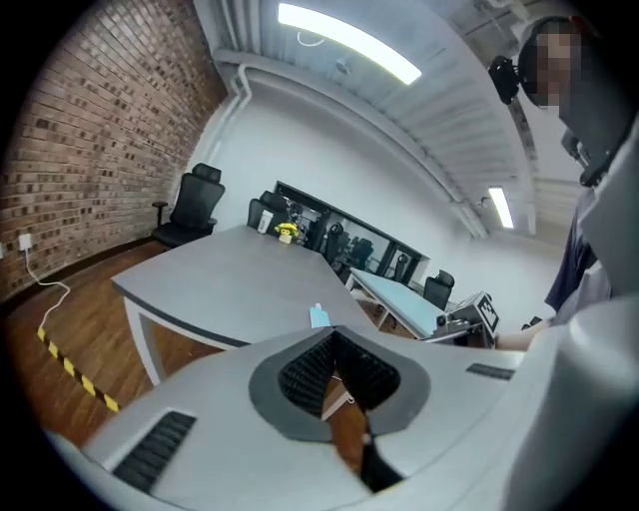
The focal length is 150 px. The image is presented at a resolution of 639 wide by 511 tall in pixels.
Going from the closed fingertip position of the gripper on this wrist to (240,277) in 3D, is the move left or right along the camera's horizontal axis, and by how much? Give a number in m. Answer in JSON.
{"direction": "left", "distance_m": 0.315}

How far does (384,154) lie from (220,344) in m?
2.889

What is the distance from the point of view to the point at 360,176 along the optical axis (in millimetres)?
2205

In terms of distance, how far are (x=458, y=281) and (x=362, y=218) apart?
2666 millimetres

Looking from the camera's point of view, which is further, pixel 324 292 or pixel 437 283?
pixel 437 283

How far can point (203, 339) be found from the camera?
0.645 ft

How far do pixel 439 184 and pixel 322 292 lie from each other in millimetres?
2568

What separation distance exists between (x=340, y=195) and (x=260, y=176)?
1.184 metres

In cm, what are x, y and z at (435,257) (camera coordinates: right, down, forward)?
(242.5, 22.5, 310.0)

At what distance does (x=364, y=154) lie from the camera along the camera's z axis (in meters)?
2.130

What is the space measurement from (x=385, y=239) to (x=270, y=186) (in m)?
2.353

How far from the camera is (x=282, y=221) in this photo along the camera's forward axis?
1813mm

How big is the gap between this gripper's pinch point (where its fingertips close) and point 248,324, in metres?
0.292

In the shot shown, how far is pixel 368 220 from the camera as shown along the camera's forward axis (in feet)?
7.943

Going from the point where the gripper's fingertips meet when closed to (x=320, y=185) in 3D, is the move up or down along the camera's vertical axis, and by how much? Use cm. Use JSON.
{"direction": "up", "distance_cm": 97.2}

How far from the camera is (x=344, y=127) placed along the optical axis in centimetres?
193.5

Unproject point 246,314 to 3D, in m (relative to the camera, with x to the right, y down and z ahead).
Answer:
(-0.207, 0.161, 0.316)

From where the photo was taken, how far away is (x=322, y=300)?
0.562 metres

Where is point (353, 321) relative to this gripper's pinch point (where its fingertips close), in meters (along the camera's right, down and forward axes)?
(0.070, 0.208, 0.388)

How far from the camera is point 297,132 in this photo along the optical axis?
1.778 m

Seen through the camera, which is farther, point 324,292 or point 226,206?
point 226,206

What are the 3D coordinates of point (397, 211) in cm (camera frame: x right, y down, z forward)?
(118.8, -67.5, 254.0)

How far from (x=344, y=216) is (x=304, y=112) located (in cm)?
178.6

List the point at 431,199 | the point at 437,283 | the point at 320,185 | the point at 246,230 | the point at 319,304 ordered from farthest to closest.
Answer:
the point at 431,199 → the point at 320,185 → the point at 437,283 → the point at 246,230 → the point at 319,304

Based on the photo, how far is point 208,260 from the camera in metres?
0.437

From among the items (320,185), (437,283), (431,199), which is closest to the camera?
(437,283)
